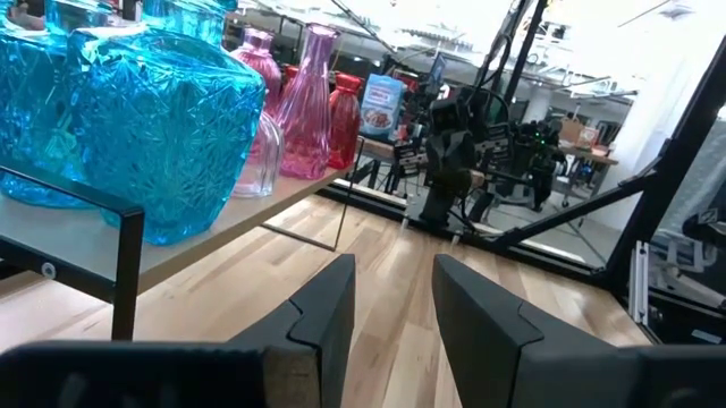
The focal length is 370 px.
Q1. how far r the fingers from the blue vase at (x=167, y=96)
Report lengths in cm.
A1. Approximately 12.2 centimeters.

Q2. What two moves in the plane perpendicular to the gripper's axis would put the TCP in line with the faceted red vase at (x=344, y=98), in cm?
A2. Shift it 3.6 centimeters left and 3.0 centimeters up.

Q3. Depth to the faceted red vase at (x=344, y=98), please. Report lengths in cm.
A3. Looks like 42.1 centimeters.

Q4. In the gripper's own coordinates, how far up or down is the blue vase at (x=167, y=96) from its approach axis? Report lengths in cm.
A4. Go 4.7 centimeters up.

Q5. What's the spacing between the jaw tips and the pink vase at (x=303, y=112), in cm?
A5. Looks like 28.6 centimeters.

